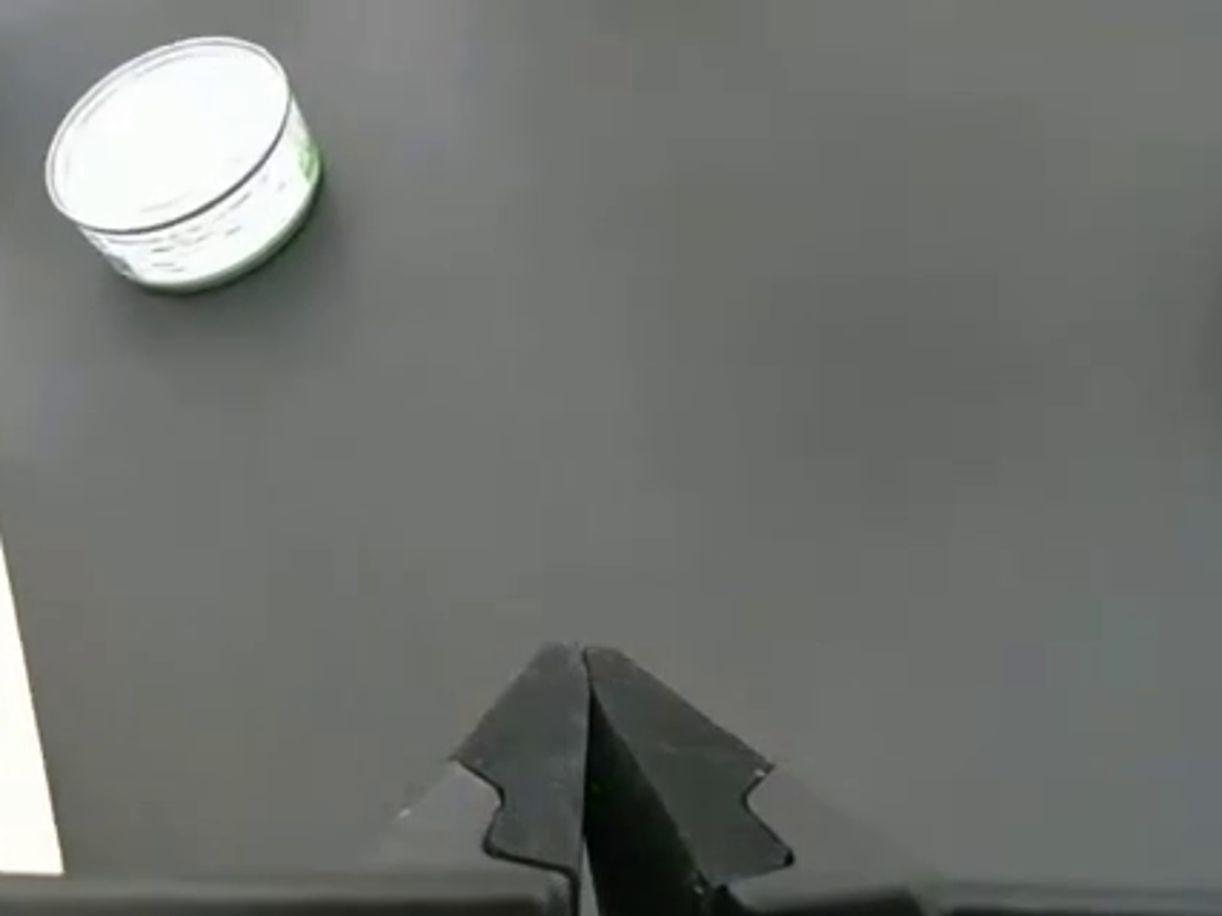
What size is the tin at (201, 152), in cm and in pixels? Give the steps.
Physical size ≈ 8.2 cm
Edge pixels: (101, 253), (281, 73)
Apparent size = √((281 − 101)² + (253 − 73)²) = 255 px
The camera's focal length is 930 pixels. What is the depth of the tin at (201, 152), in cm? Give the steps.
Distance from the camera = focal length × physical size ÷ apparent size = 930 × 8.2 ÷ 255 = 29.9 cm
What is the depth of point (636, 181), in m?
0.290
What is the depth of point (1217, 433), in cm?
21.8
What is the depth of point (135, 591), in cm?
26.6
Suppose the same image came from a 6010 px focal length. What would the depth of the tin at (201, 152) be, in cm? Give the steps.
Distance from the camera = focal length × physical size ÷ apparent size = 6010 × 8.2 ÷ 255 = 193.3 cm
